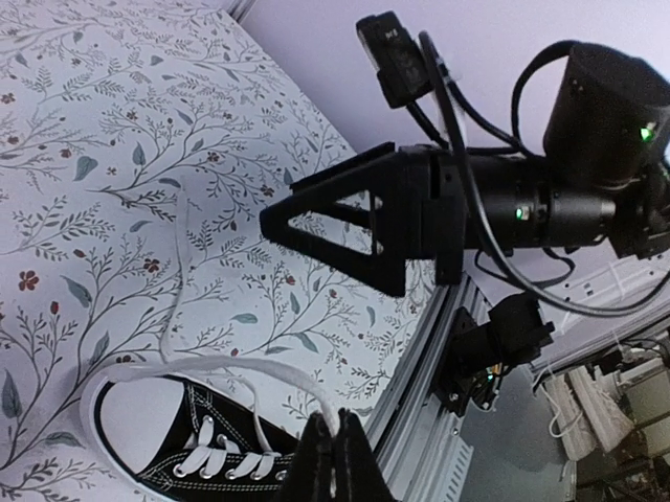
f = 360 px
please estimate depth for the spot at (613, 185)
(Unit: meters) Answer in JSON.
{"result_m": 0.14}
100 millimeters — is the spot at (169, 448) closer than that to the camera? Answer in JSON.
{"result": false}
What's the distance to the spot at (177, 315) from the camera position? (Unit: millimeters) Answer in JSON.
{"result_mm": 264}
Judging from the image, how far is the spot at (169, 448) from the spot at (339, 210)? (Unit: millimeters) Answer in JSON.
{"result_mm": 192}
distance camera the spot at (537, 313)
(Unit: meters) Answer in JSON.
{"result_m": 0.39}
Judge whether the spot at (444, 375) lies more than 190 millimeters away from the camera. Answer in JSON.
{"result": true}
